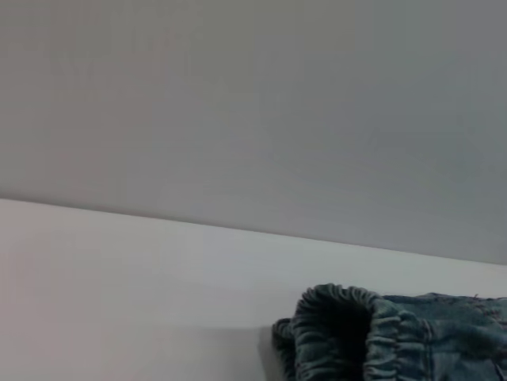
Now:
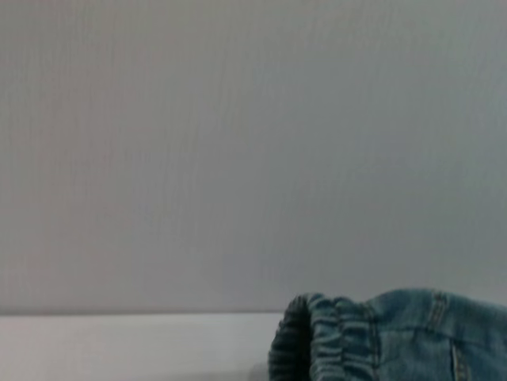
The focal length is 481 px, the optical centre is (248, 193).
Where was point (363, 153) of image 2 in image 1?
[405, 97]
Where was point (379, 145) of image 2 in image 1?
[422, 92]
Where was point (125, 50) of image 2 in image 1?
out of view
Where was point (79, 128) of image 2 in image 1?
[139, 30]
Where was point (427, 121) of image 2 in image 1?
[473, 75]
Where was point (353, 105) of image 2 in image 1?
[407, 48]
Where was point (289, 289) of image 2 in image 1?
[306, 218]
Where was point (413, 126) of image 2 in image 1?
[459, 78]
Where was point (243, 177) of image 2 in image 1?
[286, 104]
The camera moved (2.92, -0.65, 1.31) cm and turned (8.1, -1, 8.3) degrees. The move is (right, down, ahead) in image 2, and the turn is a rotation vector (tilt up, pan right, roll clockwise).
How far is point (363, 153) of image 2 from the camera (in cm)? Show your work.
In image 1: (405, 97)
Lens distortion: small
Corrected for the turn = (405, 97) rotated by (-8.1, 1, -8.3) degrees = (400, 144)
Shift in x = 400 - 363 = 37 px
Pixels from centre = 400 - 248 = 152 px
Depth = (focal length * move right - pixels from centre * move ahead) / shift = (481 * 2.92 - 152 * 1.31) / 37 = (1404.52 - 199.12) / 37 = 1205.4 / 37 = 32.6 cm
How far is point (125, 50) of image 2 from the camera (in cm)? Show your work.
In image 1: out of view, so can't triangulate
Estimated depth: about 26.6 cm
